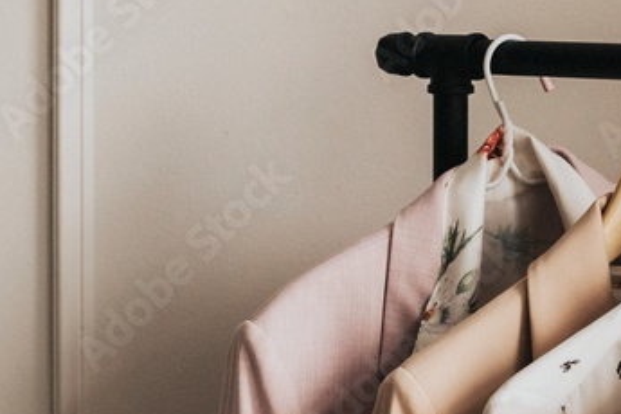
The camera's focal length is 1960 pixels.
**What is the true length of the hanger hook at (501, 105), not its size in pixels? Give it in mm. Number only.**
102

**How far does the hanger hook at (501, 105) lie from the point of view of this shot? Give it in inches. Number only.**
57

